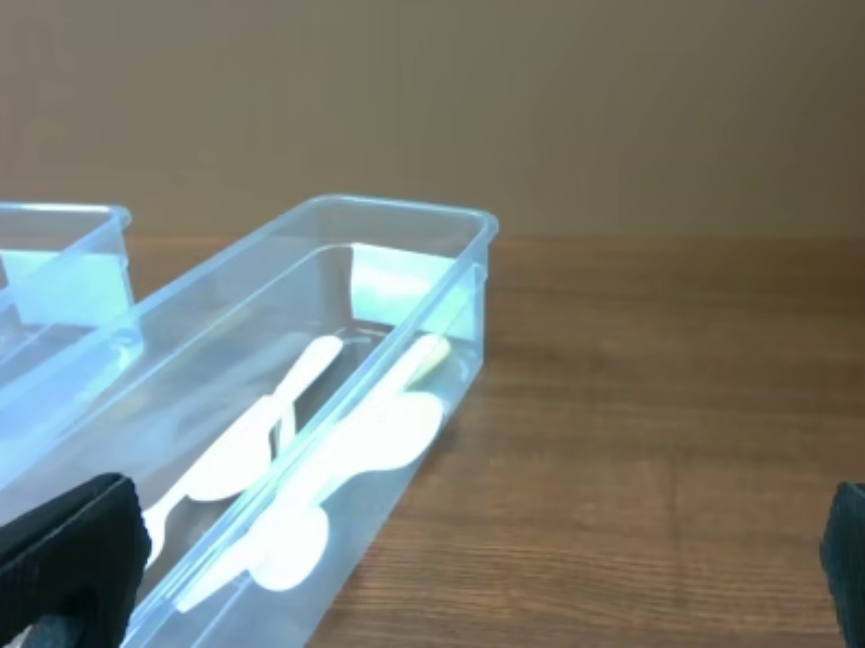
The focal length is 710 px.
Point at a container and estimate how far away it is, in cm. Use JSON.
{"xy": [363, 269], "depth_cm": 46.4}
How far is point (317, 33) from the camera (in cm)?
55.7
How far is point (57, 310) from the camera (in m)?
0.408
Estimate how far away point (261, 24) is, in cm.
55.7
